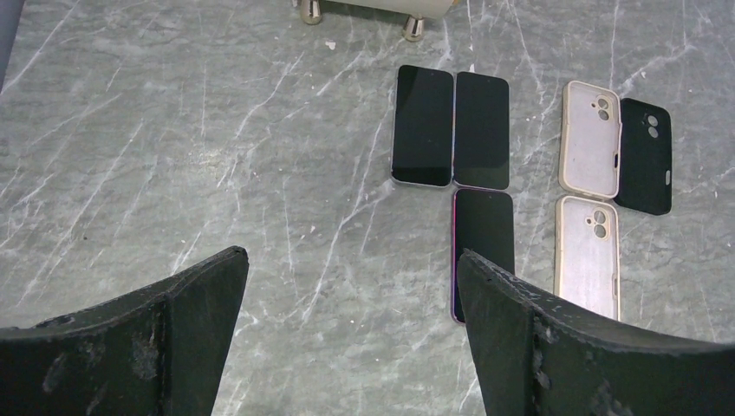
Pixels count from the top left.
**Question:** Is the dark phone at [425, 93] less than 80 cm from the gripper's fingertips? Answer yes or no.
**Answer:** yes

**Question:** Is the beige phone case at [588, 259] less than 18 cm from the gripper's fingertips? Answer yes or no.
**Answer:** no

